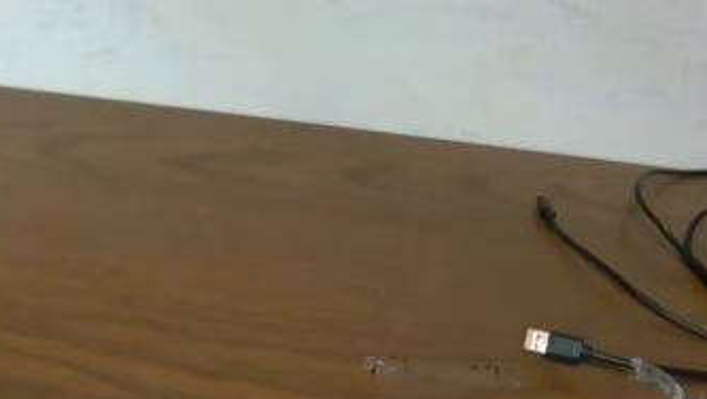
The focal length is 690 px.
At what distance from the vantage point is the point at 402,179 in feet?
1.806

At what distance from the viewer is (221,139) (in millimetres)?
574

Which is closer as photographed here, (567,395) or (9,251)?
(567,395)

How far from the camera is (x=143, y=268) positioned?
0.402 m

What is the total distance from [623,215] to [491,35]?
181mm

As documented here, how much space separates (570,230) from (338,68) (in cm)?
23.5

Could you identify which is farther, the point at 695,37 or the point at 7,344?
the point at 695,37

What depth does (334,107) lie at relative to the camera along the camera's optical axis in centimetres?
61.7

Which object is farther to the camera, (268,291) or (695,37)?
(695,37)

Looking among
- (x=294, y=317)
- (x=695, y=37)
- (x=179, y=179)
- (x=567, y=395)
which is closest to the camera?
(x=567, y=395)

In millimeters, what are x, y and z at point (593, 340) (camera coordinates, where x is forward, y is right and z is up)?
(402, 138, -82)

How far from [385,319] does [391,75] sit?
273 millimetres

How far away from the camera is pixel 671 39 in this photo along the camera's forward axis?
22.99 inches

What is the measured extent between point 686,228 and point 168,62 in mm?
445

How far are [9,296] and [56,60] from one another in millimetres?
305

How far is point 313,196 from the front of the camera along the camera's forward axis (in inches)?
20.08

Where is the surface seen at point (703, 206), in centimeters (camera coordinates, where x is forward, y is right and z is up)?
(57.8, 28.5, -0.7)

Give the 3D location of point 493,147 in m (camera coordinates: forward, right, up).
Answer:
(0.630, 0.125, 0.046)

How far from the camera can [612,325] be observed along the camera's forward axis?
418mm

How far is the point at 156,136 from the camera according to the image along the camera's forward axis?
56.1 cm

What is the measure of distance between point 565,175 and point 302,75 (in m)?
0.241

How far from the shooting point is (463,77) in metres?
0.603

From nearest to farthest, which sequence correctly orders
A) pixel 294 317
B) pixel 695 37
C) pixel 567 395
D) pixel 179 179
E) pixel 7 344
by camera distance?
1. pixel 7 344
2. pixel 567 395
3. pixel 294 317
4. pixel 179 179
5. pixel 695 37
